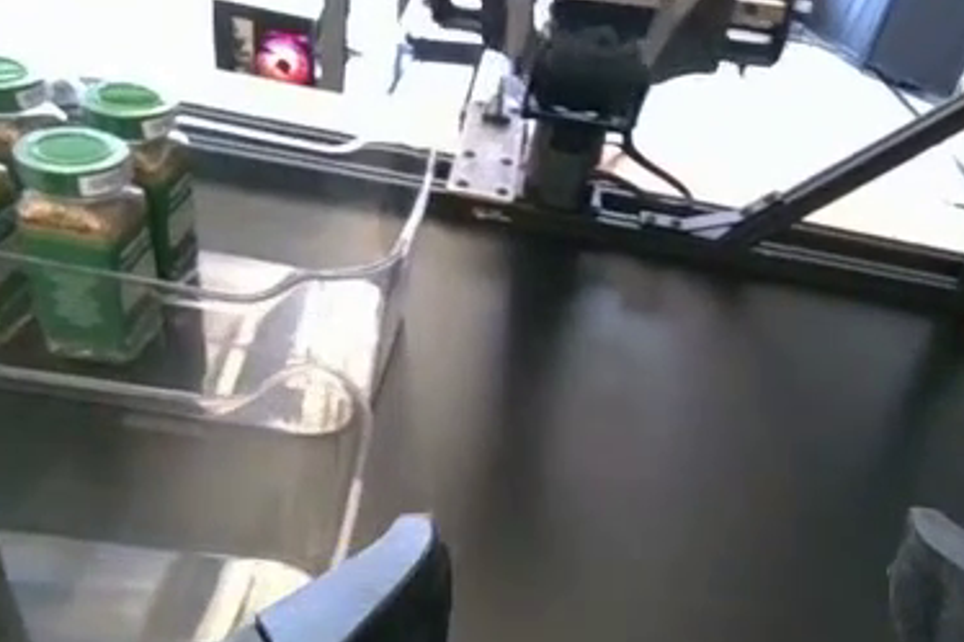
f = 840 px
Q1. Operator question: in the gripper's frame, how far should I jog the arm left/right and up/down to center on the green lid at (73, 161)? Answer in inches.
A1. left 9.6 inches / up 1.4 inches

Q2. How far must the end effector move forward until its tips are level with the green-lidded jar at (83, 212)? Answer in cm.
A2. 28.7 centimetres

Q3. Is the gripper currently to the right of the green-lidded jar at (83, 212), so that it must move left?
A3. yep

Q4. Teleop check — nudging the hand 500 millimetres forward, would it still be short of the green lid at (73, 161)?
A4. nope

